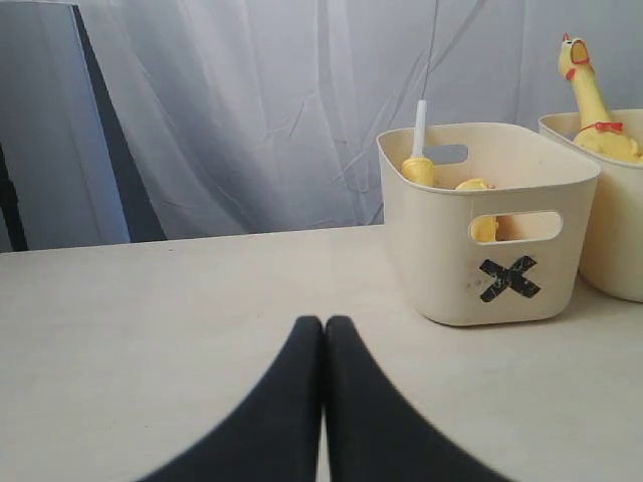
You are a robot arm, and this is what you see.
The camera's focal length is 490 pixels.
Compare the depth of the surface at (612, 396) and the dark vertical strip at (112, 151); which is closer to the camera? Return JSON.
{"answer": "surface at (612, 396)"}
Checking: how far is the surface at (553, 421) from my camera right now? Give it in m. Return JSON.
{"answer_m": 0.373}
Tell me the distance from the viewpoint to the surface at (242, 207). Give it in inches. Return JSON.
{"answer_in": 36.9}
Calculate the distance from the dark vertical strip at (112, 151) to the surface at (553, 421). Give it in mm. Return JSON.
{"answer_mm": 926}
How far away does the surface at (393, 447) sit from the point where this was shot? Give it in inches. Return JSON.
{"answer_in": 2.6}
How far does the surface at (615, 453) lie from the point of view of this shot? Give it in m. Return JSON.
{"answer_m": 0.344}
